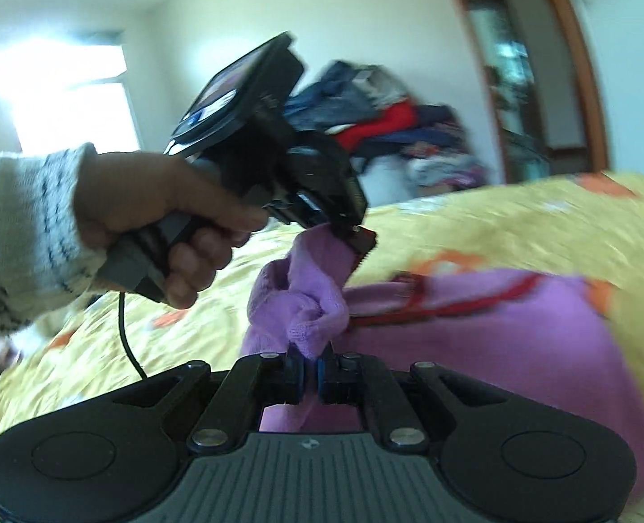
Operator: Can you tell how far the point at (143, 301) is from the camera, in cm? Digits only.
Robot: 55.3
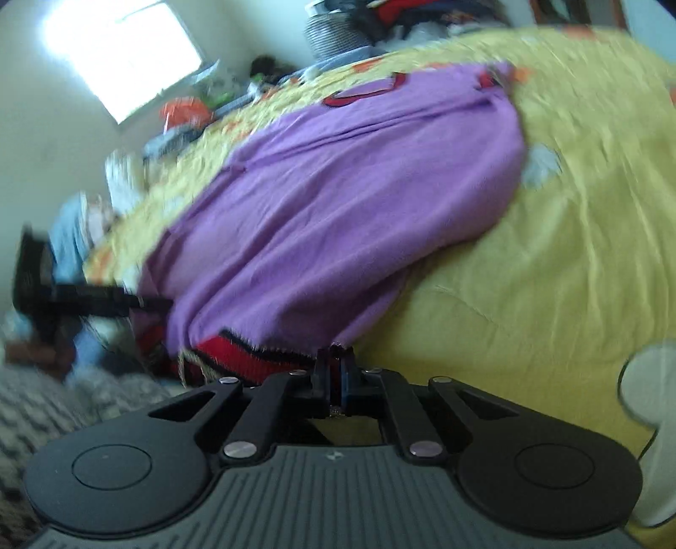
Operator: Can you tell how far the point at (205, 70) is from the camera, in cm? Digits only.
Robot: 217.6
